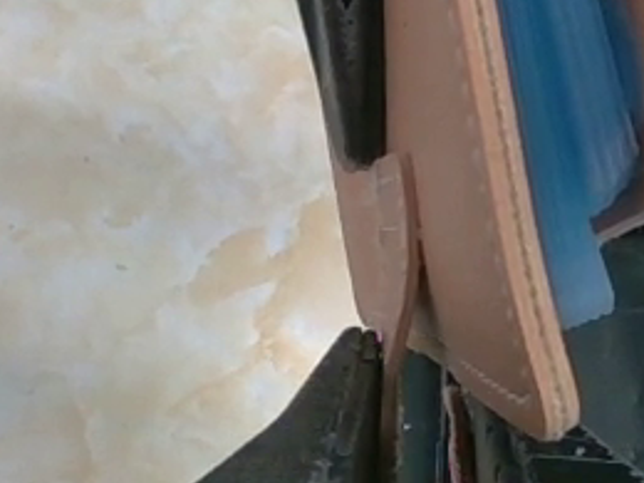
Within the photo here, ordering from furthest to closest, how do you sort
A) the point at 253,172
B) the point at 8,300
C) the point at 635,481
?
the point at 253,172, the point at 8,300, the point at 635,481

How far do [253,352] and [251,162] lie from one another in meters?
0.061

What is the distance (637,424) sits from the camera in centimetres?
27.0

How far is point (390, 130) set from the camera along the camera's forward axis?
12.4 centimetres

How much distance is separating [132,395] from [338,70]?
0.425 ft

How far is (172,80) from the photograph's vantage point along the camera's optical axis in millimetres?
308

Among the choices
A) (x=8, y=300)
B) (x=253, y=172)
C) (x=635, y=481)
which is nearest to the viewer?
(x=635, y=481)

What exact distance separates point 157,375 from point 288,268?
1.85 inches

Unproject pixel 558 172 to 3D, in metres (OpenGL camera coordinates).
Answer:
(0.021, 0.006, -0.092)

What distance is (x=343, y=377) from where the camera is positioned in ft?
0.403

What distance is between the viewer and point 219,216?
0.281 meters

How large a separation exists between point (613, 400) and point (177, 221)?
4.77 inches

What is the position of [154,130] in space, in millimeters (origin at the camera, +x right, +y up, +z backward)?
(-44, 30, -294)

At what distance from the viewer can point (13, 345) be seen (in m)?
0.244

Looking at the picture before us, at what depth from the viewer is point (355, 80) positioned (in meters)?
0.130

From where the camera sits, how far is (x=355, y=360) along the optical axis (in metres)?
0.128

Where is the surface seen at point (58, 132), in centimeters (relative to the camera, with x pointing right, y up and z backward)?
(-6.8, 2.8, -28.5)

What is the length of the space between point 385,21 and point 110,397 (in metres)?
0.145

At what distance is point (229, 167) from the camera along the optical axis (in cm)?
29.3

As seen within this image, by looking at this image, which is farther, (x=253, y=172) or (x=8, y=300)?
(x=253, y=172)

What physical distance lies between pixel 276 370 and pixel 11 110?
0.099 metres

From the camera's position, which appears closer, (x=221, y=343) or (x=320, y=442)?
(x=320, y=442)
